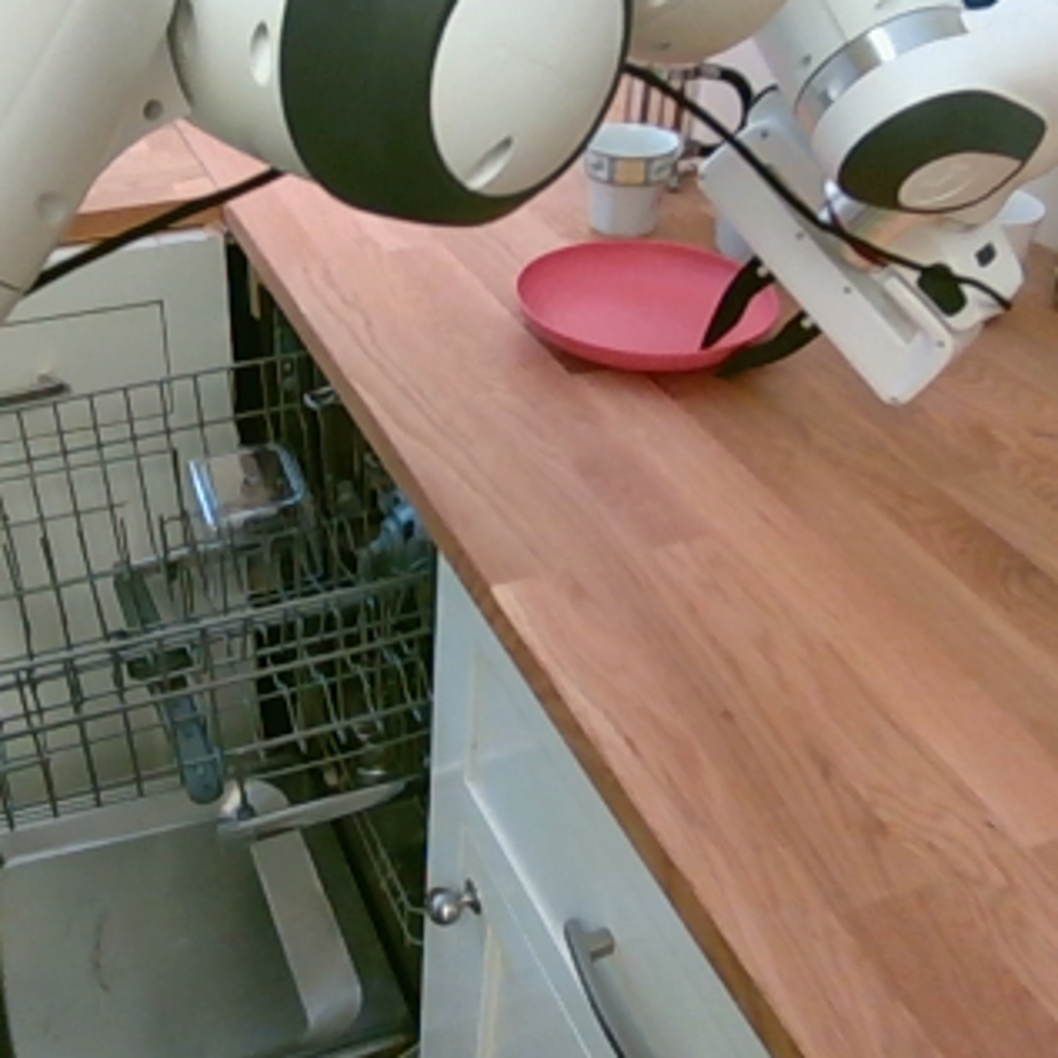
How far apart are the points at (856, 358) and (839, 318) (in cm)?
2.7
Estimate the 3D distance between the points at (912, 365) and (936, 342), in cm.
2.7
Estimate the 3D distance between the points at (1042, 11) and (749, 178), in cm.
21.6
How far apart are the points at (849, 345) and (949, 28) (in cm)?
23.6
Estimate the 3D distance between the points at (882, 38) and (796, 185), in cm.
17.8
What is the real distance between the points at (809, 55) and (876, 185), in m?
0.073
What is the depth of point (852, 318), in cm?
80.0
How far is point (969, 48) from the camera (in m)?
0.613
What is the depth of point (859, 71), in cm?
62.3
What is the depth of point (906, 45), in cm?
61.4
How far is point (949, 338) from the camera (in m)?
0.752
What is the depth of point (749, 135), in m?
0.803
